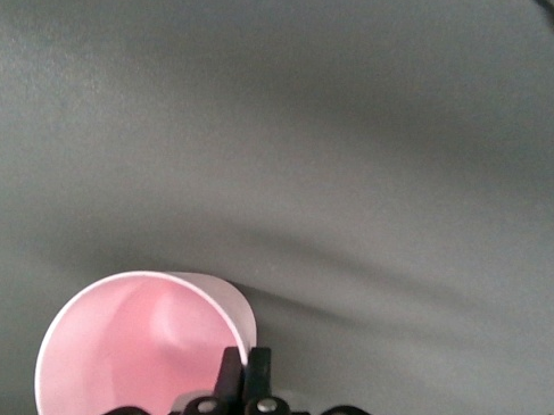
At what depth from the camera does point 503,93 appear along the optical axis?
0.723 feet

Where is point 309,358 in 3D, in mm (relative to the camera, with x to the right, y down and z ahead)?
(17, 79, 227)

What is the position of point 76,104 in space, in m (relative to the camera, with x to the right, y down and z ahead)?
(-0.106, -0.055, 0.233)

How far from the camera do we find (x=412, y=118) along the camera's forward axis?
0.731 ft

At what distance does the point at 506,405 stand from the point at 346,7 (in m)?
0.218

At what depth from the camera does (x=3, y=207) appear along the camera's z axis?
0.774 feet

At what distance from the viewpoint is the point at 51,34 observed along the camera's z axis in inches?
9.17

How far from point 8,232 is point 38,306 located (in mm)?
44

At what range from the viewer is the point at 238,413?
5.25 inches

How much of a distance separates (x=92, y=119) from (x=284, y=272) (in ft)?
0.425

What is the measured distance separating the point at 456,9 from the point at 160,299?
20.3cm

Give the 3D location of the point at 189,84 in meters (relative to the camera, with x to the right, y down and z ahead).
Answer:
(-0.045, -0.063, 0.229)

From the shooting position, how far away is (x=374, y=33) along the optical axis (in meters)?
0.223

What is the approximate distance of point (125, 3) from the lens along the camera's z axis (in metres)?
0.230

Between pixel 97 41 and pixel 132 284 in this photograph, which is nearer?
pixel 132 284

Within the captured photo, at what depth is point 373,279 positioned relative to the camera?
0.225 meters

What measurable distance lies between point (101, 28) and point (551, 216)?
0.248m

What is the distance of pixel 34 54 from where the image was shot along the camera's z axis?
23.4 centimetres

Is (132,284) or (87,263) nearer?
(132,284)

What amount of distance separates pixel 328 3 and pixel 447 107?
7.9cm
